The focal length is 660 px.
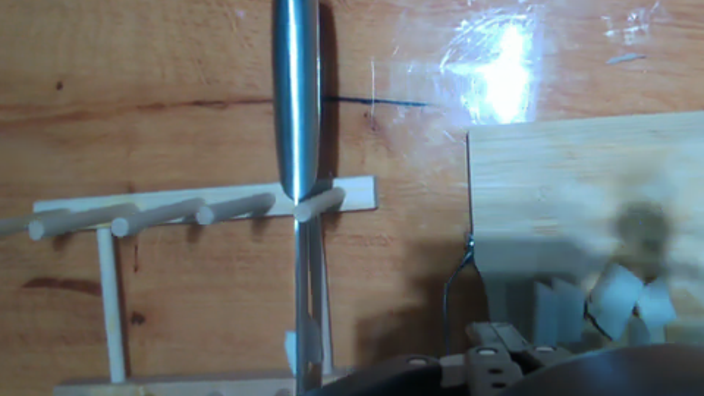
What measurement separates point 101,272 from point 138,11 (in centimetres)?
16.5

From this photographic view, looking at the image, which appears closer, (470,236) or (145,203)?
(470,236)

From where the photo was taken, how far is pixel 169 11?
0.417 metres

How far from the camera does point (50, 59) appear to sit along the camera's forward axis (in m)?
0.431

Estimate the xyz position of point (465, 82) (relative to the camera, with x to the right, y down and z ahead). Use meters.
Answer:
(0.068, -0.068, 0.391)

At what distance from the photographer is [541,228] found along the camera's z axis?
37.2cm

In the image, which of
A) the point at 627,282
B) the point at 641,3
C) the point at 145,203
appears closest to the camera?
the point at 627,282

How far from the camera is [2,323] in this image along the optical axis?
1.471 ft

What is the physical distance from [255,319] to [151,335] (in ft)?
0.228

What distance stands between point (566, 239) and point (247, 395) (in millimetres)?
213

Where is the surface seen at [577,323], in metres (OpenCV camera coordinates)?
(0.124, 0.069, 0.362)

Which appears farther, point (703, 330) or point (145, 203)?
point (145, 203)

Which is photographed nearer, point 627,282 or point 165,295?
point 627,282

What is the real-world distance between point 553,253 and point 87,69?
1.011ft

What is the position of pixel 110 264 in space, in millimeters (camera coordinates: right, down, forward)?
(-151, 42, 424)

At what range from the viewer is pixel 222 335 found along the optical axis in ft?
1.395

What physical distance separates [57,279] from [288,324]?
0.154m

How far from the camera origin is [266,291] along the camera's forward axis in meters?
0.419

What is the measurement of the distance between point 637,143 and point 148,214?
263mm

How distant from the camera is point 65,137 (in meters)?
0.433

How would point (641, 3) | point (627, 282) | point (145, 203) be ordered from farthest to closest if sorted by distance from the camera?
point (145, 203) → point (641, 3) → point (627, 282)

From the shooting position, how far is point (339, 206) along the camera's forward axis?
0.391 metres

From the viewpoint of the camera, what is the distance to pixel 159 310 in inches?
16.95
